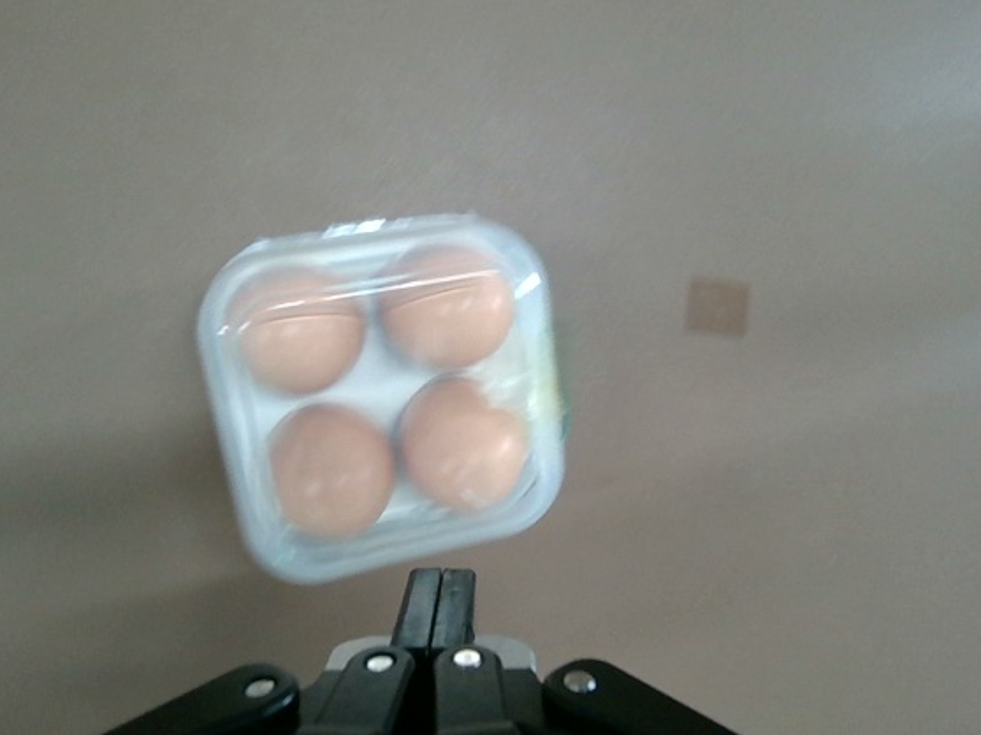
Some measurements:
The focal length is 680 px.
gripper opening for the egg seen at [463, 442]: 4 cm.
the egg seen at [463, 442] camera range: 23 cm.
